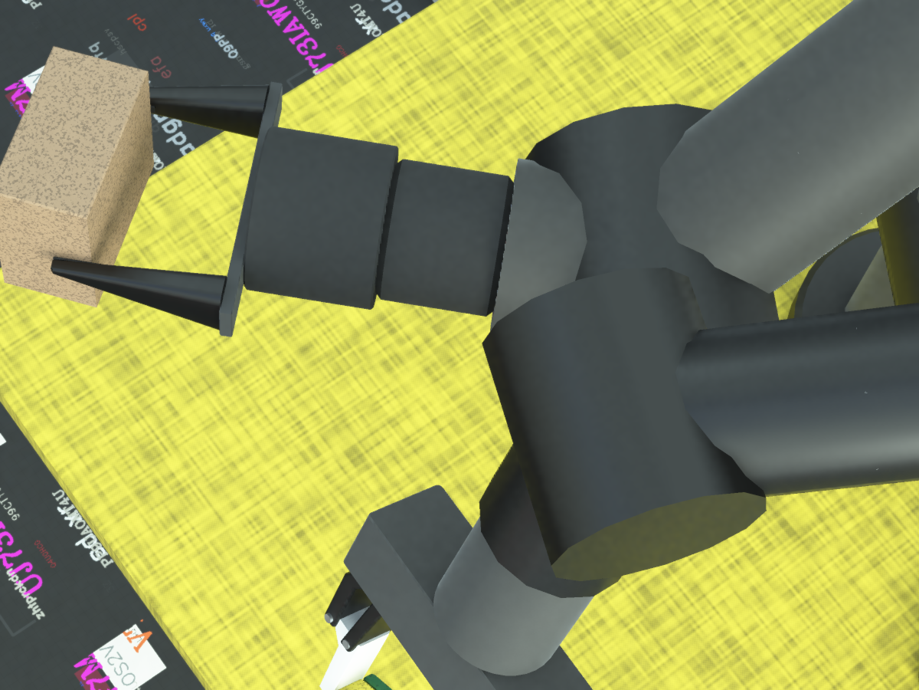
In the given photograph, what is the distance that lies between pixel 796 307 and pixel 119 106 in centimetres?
51.1

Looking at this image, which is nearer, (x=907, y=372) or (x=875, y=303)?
(x=907, y=372)

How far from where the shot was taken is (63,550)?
2.291m

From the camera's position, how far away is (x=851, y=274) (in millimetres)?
1411

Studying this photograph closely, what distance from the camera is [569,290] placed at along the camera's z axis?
84.2 centimetres

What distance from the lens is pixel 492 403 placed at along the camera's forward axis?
4.588 feet

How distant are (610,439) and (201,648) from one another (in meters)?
0.563

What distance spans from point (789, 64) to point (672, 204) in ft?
0.263

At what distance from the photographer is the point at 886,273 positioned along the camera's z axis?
1.302 meters

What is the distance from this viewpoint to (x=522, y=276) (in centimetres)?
103.8

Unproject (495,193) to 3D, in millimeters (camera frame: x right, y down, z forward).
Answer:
(16, -69, 1053)

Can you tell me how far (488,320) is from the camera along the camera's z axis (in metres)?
1.419

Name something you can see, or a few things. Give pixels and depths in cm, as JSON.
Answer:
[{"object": "box", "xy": [74, 172], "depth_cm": 103.2}]

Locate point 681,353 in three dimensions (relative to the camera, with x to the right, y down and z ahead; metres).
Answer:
(0.081, 0.003, 0.840)

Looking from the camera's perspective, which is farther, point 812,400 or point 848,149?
point 848,149

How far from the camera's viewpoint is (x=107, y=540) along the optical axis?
1.349 meters

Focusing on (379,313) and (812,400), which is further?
(379,313)

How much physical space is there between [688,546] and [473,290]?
0.222 metres
